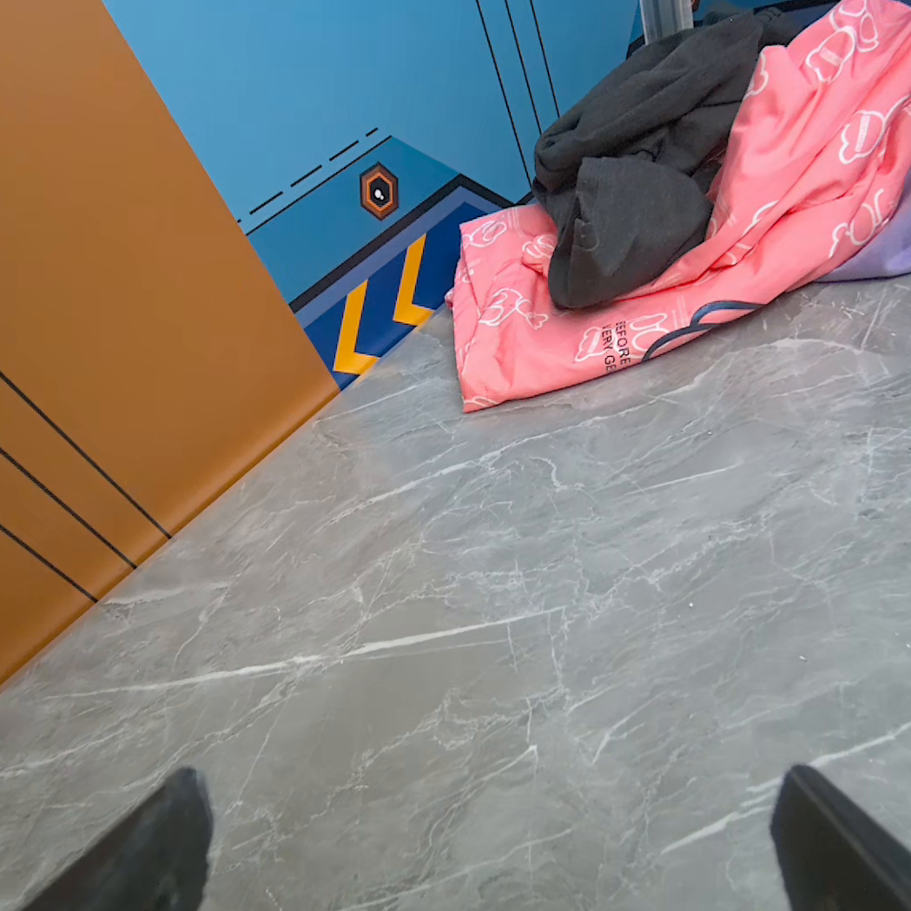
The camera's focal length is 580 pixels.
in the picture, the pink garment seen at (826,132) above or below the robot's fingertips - above
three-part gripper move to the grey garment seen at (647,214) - 10.5 cm right / 5.3 cm up / 35.8 cm forward
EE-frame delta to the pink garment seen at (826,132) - 20.8 cm right / 9.9 cm up / 34.4 cm forward
